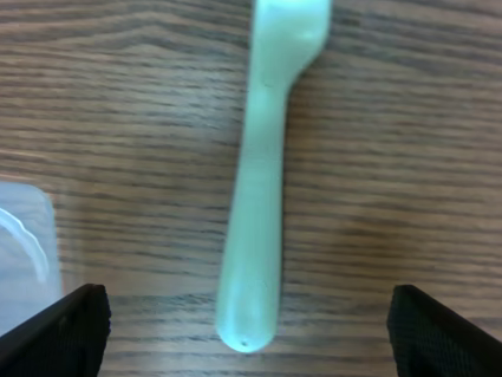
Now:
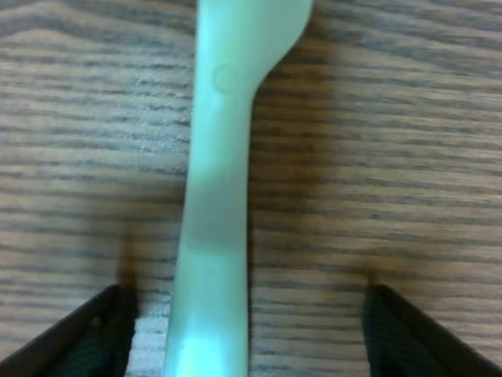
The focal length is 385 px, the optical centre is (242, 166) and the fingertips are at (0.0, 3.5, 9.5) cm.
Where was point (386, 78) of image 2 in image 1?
[382, 78]
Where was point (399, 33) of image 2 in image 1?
[391, 47]
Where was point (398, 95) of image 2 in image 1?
[390, 90]
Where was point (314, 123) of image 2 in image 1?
[330, 109]
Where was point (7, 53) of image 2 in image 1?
[122, 60]
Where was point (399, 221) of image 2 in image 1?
[393, 182]
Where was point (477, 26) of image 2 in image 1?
[446, 42]
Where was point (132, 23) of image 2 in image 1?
[207, 40]
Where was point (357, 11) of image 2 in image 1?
[361, 32]
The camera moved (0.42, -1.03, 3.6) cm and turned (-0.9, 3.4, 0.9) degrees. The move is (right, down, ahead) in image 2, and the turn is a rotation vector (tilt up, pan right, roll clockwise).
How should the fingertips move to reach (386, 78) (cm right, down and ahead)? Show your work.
In image 1: (382, 78)
Lens distortion: small
Without the rotation = (382, 78) rotated by (0.9, -3.4, -0.9) degrees = (356, 71)
Parallax in x = 356 - 386 = -30 px
Pixels from centre = 356 - 242 = 114 px
Depth = (focal length · move right - pixels from centre · move ahead) / parallax = (385 · 0.42 - 114 · 3.6) / (-30) = (161.7 - 410.4) / (-30) = -248.7 / (-30) = 8.3 cm
Right of the camera = (x - centre x) · depth / focal length = (386 - 242) · 8.3 / 385 = 3.1 cm
Down from the camera = (y - centre y) · depth / focal length = (78 - 166) · 8.3 / 385 = -1.9 cm
Offset = (right, down, depth) - fingertips = (3.1, -1.9, 8.3) - (0.0, 3.5, 9.5) = (3.1, -5.4, -1.2) cm
Would the fingertips close on that exact spot? no
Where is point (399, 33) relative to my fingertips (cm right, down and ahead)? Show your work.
In image 1: (391, 47)
Lens distortion: small
Without the rotation = (391, 47) rotated by (0.9, -3.4, -0.9) degrees = (364, 41)
Parallax in x = 364 - 399 = -35 px
Pixels from centre = 364 - 242 = 122 px
Depth = (focal length · move right - pixels from centre · move ahead) / parallax = (385 · 0.42 - 122 · 3.6) / (-35) = (161.7 - 439.2) / (-35) = -277.5 / (-35) = 7.9 cm
Right of the camera = (x - centre x) · depth / focal length = (399 - 242) · 7.9 / 385 = 3.2 cm
Down from the camera = (y - centre y) · depth / focal length = (33 - 166) · 7.9 / 385 = -2.7 cm
Offset = (right, down, depth) - fingertips = (3.2, -2.7, 7.9) - (0.0, 3.5, 9.5) = (3.2, -6.2, -1.6) cm
Would the fingertips close on that exact spot? no
